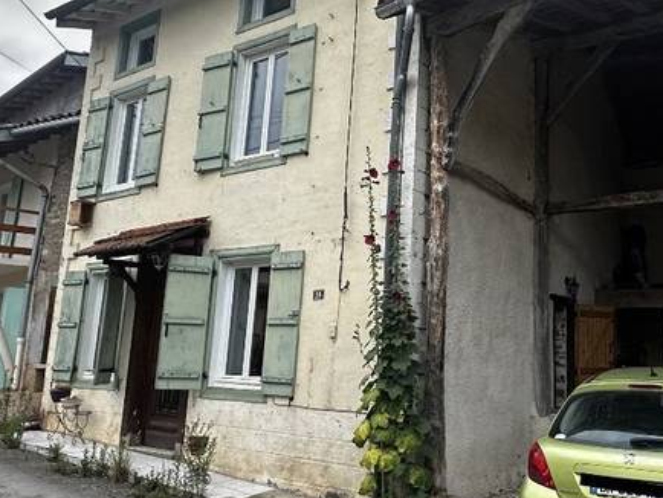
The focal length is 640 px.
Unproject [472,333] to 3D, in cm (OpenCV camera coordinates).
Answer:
(160, 92, 689)

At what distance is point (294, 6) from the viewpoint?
847 cm

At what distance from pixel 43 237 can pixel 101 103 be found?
4.70 meters

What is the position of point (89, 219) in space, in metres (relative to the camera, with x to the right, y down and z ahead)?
(-3.61, -0.50, 11.24)

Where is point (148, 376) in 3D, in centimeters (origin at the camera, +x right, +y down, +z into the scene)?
(-243, 180, 1001)

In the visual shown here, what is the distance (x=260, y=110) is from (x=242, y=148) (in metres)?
0.56

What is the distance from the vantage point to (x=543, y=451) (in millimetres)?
4358

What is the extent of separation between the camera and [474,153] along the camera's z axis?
730 cm

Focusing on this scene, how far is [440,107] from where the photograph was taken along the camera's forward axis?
6840 millimetres

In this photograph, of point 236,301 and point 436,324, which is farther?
point 236,301

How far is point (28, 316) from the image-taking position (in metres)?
14.8

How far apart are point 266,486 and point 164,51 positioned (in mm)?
6643

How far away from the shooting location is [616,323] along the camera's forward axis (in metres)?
9.40

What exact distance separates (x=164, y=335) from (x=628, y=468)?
6065 mm

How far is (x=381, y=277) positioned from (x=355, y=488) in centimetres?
214

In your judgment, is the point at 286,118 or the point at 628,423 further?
the point at 286,118

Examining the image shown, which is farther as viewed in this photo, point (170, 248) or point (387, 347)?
point (170, 248)

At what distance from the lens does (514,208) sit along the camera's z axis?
7892 mm

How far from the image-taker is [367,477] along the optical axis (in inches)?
235

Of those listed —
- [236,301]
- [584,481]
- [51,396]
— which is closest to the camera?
[584,481]

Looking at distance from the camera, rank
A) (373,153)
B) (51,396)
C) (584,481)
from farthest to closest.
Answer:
(51,396) → (373,153) → (584,481)

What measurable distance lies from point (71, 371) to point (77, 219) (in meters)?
2.38

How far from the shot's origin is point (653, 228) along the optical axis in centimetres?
1201
